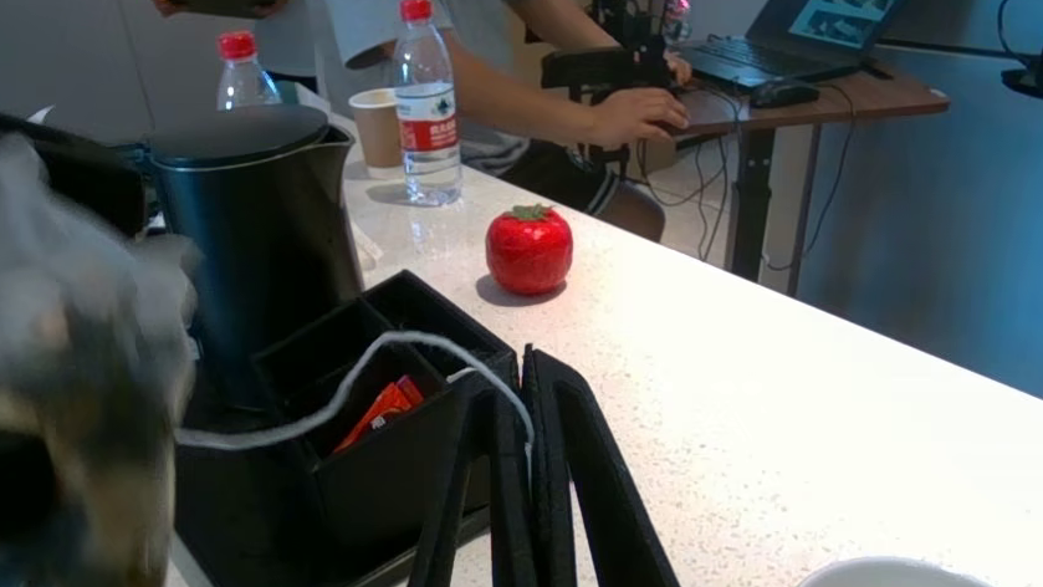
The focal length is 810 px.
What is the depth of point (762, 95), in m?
1.25
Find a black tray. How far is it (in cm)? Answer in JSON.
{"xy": [357, 490], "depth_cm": 41.7}
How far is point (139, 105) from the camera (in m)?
2.19
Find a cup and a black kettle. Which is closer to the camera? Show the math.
Cup: pixel (373, 105), depth ≈ 98.8 cm
Black kettle: pixel (246, 171), depth ≈ 49.5 cm
Depths: 49.5 < 98.8
Closer to the camera: black kettle
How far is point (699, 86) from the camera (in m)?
1.38
